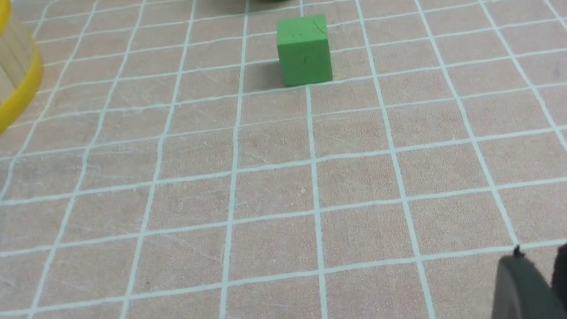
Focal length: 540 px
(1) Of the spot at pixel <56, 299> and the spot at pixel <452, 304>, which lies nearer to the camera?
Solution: The spot at pixel <452, 304>.
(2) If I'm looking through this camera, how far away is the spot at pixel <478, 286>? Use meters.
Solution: Approx. 0.243 metres.
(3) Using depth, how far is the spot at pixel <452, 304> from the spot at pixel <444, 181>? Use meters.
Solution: Approx. 0.077 metres.
